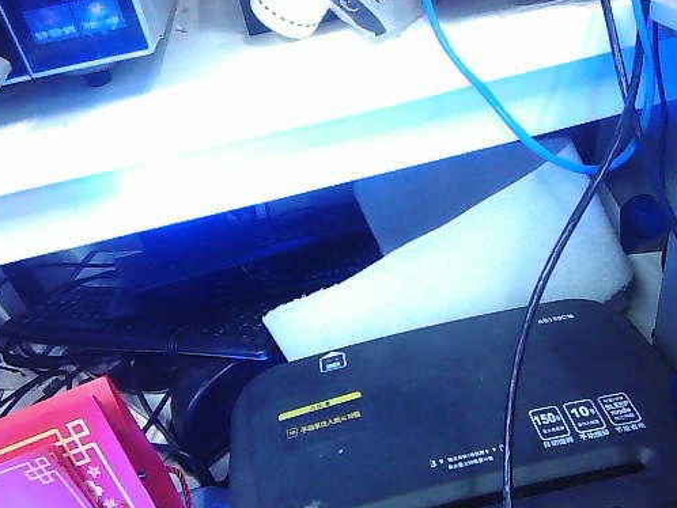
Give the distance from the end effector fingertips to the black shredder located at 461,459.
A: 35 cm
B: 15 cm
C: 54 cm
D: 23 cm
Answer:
A
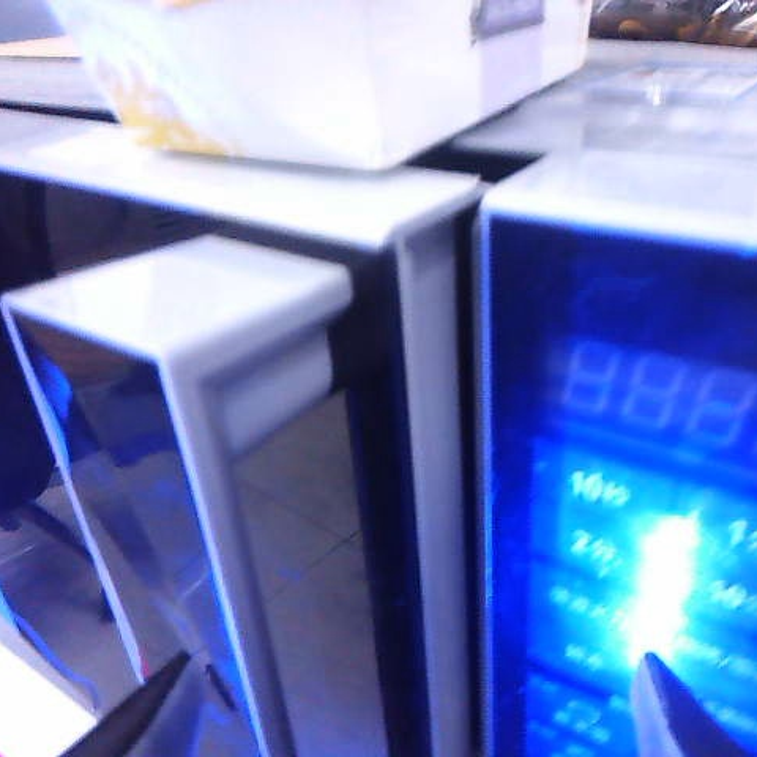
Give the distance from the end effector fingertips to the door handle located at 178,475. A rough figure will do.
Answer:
4 cm.
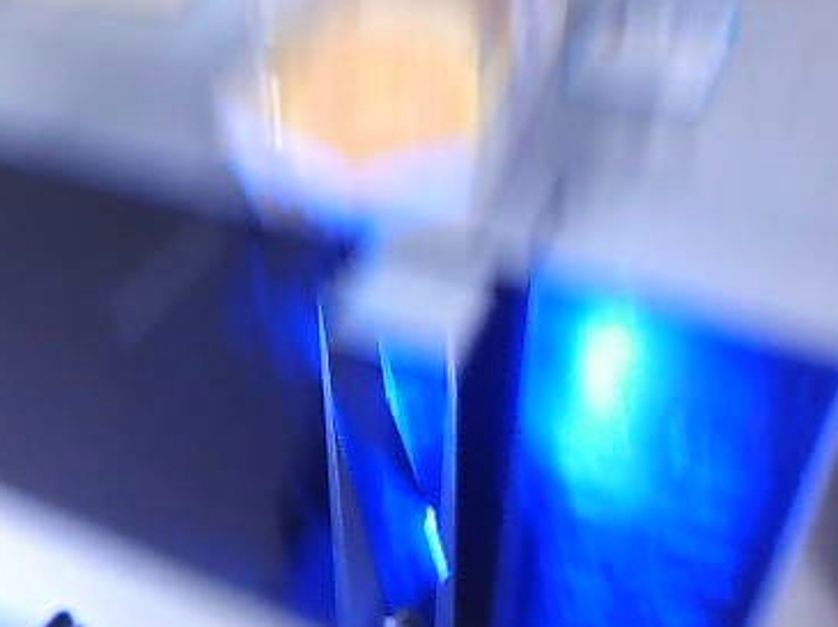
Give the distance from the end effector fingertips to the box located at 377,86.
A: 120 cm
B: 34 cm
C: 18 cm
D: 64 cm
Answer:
C
